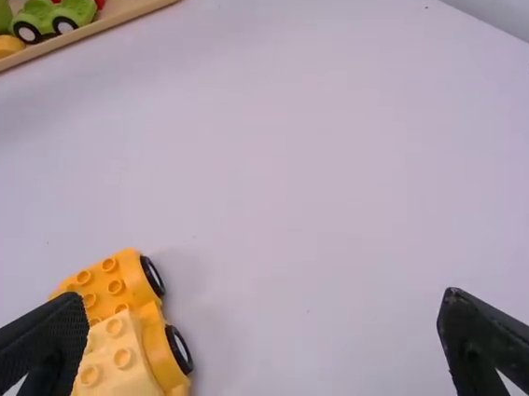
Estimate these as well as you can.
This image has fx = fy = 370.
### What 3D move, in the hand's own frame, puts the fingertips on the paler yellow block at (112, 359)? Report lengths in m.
Left 0.070 meters, down 0.080 meters, forward 0.047 meters

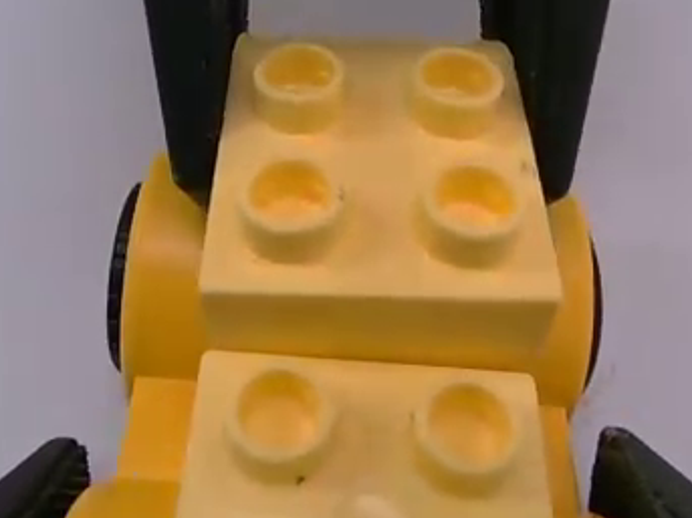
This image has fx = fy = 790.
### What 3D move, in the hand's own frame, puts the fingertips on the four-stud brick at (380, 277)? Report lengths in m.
Right 0.004 meters, up 0.033 meters, back 0.007 meters

